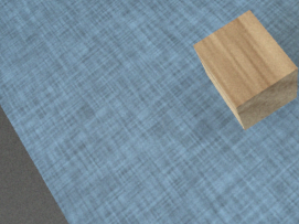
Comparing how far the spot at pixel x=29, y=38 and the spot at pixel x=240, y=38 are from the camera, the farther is the spot at pixel x=29, y=38.
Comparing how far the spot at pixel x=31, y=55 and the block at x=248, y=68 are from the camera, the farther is the spot at pixel x=31, y=55.
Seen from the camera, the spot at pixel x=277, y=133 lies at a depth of 21 cm.
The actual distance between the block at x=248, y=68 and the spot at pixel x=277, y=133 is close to 5 cm.
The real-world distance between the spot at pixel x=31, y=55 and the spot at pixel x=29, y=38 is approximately 2 cm.
